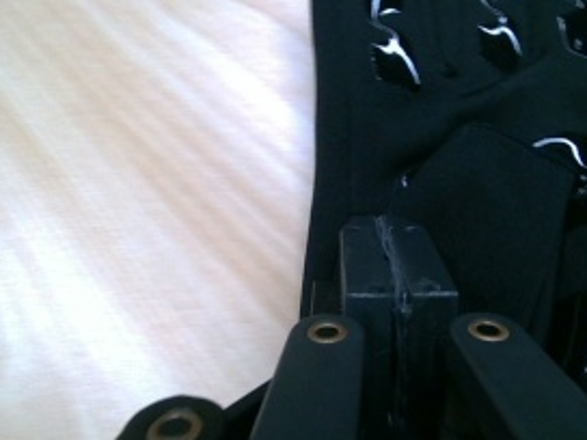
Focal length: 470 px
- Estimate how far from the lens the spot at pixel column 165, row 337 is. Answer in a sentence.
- It's 4.5 inches away.
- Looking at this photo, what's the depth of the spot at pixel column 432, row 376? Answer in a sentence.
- I'd say 2.9 inches.
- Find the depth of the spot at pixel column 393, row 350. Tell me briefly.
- 2.9 inches, roughly.
